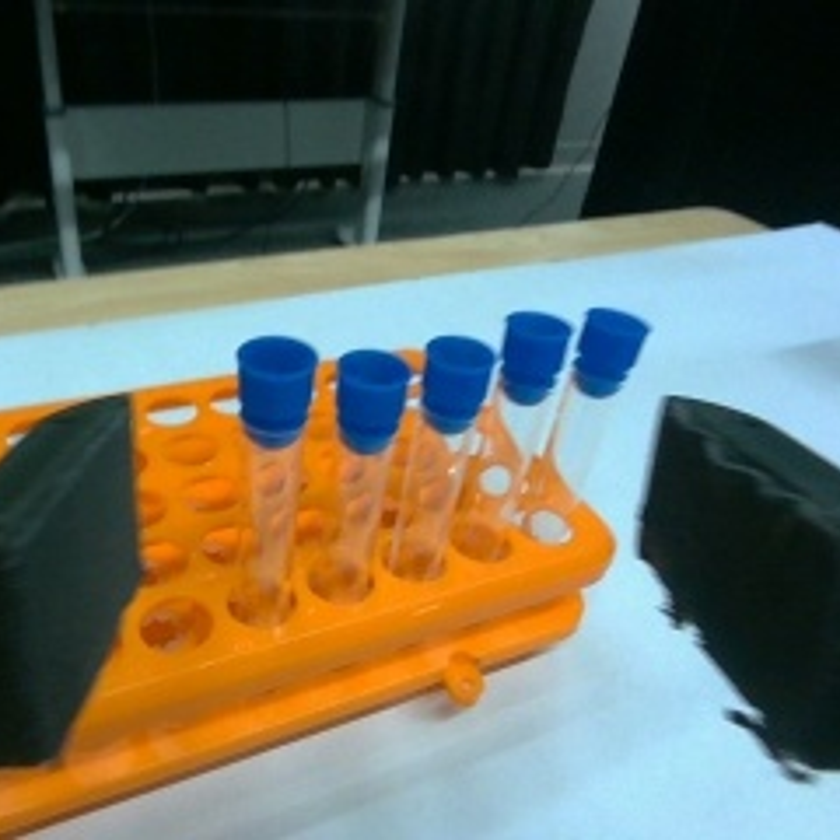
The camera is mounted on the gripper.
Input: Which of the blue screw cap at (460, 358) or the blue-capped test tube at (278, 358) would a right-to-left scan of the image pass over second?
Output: the blue-capped test tube
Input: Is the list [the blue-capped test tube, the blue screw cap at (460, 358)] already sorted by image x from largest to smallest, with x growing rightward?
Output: no
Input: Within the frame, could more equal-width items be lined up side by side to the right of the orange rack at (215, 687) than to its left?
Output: yes
